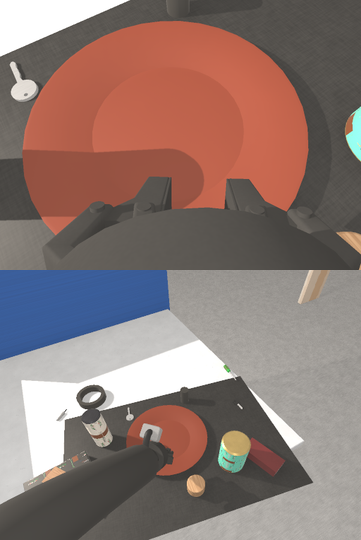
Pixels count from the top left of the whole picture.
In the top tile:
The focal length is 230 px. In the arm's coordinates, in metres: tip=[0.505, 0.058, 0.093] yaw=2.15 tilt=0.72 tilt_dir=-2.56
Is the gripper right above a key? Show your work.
Key: at (23, 86)
Spot straight below the gripper: (195, 218)
Error right in the picture ≈ -0.183 m
Error up in the picture ≈ 0.129 m
Picture right, in the arm's axes = (cos(yaw), sin(yaw)) = (cos(2.15), sin(2.15)) = (-0.547, 0.837)
Picture up, in the arm's axes = (-sin(yaw), cos(yaw)) = (-0.837, -0.547)
Move = error right × picture right + error up × picture up = -0.183 × (-0.547, 0.837) + 0.129 × (-0.837, -0.547) = (-0.008, -0.224) m
Goal = tip + move = (0.505, 0.058) + (-0.008, -0.224) = (0.497, -0.166) m
Distance to move = √((-0.008)² + (-0.224)²) = 0.224 m
Lined up (within 0.02 m)? 0.224 ≥ 0.02, so no
